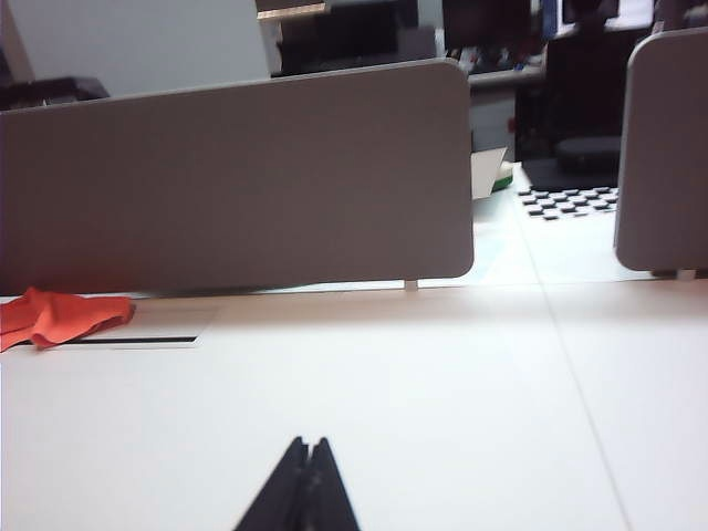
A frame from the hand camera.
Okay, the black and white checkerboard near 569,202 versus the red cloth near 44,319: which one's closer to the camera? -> The red cloth is in front.
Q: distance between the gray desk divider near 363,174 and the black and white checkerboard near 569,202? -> Looks like 56.9 centimetres.
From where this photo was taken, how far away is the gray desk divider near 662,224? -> Its depth is about 70.4 centimetres.
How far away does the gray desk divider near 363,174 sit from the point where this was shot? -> The camera is 71.7 centimetres from the gray desk divider near 363,174.
